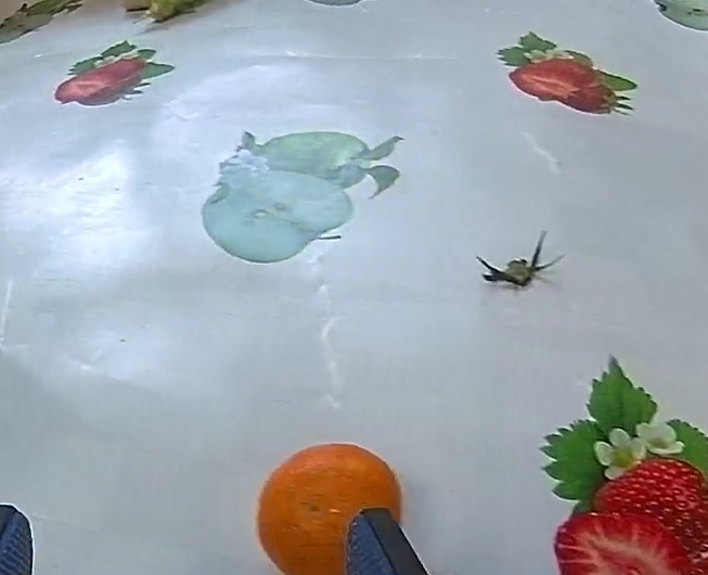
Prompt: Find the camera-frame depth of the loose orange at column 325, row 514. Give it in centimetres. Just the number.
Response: 14.6

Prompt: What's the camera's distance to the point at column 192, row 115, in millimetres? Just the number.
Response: 331

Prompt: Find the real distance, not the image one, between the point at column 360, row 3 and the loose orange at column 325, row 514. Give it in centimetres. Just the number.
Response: 37.3

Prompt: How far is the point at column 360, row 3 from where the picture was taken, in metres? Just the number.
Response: 0.428

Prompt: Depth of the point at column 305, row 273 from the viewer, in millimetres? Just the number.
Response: 244

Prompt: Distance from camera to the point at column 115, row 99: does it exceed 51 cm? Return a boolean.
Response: False

